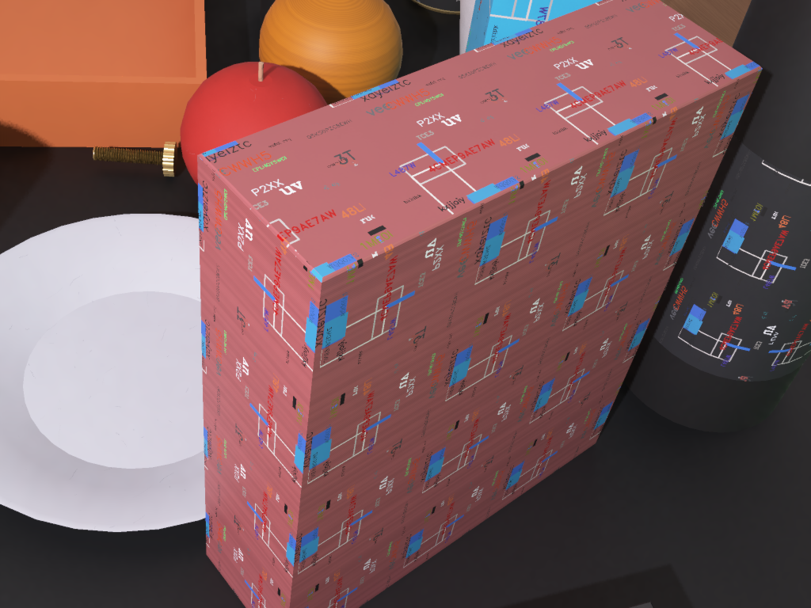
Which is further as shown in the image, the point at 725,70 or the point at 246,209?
the point at 725,70

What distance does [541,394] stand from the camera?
0.403 metres

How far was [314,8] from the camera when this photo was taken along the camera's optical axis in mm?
581

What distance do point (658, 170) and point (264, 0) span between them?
409 millimetres

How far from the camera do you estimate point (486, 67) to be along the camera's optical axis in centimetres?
32.1

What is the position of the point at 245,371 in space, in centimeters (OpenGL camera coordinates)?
(-4.8, -2.0, -31.4)

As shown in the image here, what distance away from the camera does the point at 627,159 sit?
0.319m

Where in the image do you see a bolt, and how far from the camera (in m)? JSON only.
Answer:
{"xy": [142, 157], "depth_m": 0.574}

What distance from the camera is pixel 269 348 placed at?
11.53 inches

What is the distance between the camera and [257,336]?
0.971 feet

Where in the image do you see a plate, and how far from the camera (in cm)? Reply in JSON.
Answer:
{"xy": [104, 374], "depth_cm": 48.2}

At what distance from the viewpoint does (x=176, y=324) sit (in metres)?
0.507

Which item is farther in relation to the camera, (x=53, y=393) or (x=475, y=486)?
(x=53, y=393)

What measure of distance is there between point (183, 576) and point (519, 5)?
29.7cm

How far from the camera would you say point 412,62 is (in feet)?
2.255

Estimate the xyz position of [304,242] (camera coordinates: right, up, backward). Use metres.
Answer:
(-0.025, 0.015, -0.259)

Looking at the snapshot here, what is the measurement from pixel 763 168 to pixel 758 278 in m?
0.052

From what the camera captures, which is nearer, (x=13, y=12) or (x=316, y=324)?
(x=316, y=324)

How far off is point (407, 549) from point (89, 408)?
0.159 metres
